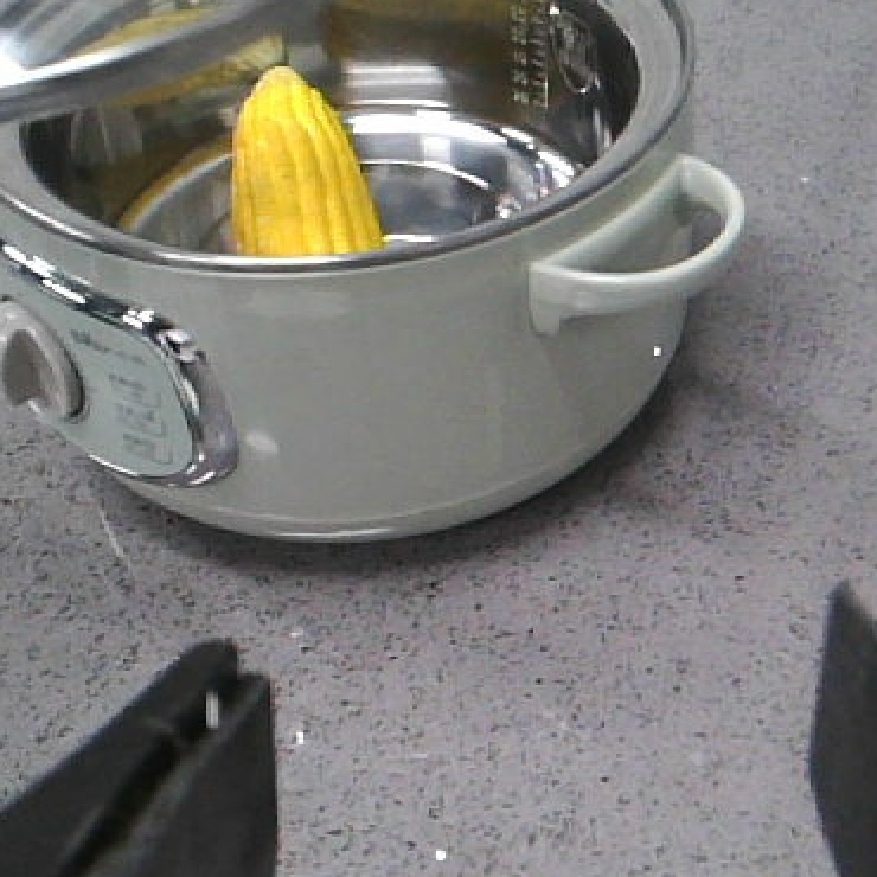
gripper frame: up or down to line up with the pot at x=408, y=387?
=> down
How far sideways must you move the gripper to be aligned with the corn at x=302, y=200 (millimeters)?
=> 77 millimeters to the left
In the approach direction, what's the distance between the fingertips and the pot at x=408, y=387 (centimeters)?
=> around 21.6 centimeters
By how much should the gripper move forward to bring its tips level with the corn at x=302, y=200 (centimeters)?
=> around 29.5 centimeters
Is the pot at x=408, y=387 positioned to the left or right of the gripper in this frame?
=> left
